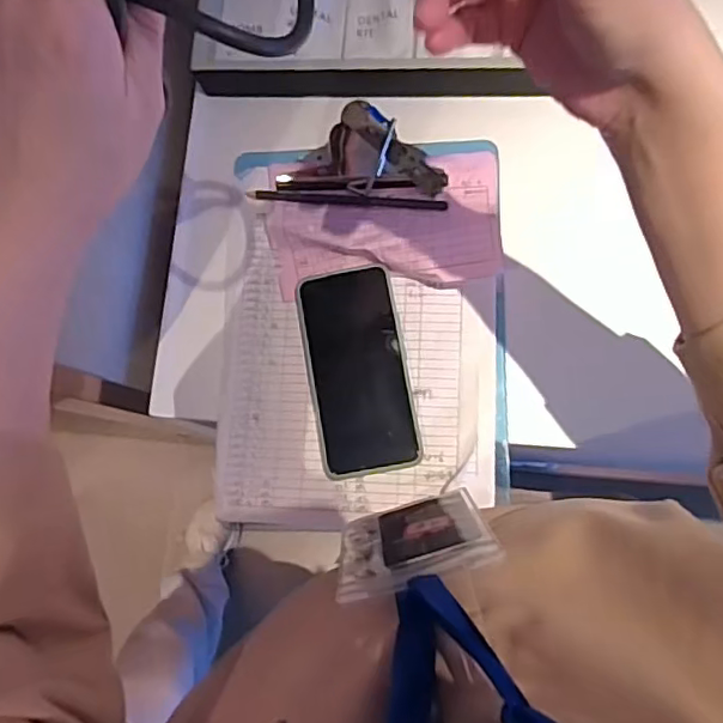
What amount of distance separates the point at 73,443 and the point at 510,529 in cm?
116.6

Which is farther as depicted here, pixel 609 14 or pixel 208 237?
pixel 208 237

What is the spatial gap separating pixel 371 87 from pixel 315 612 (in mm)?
439

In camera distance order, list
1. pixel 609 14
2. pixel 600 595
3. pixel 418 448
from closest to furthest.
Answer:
pixel 609 14, pixel 600 595, pixel 418 448

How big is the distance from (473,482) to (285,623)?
21.0 centimetres

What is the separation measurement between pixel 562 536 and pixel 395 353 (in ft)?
0.76

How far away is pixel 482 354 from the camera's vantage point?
1.700 ft

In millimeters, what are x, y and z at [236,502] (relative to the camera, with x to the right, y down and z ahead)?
(-96, 108, 514)

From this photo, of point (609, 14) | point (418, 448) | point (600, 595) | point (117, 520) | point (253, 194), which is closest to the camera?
point (609, 14)

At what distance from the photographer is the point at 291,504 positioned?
0.52 meters

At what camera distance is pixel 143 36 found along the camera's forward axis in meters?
0.26

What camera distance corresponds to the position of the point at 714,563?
0.25 m

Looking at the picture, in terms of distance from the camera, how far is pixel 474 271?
508 millimetres

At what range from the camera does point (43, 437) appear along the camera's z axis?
0.30 metres

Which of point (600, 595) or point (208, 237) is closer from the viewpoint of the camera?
point (600, 595)

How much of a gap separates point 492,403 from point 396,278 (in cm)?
12.7

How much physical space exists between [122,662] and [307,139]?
0.80 m

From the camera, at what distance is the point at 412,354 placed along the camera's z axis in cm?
52.6

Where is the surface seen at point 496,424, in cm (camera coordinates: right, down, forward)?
(10.3, 4.8, 50.9)

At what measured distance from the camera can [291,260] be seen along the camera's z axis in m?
0.55

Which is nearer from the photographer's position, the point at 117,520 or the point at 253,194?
the point at 253,194

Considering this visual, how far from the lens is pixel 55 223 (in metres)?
0.26

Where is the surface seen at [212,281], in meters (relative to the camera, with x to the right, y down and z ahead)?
(-0.125, -0.067, 0.561)
